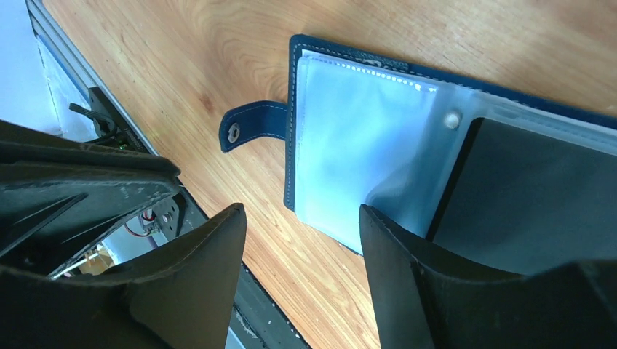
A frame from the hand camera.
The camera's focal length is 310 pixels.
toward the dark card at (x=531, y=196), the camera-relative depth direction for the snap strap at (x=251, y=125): closer
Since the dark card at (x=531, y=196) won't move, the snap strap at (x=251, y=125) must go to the right in the image to meet it.
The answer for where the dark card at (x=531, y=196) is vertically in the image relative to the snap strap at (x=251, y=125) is down.
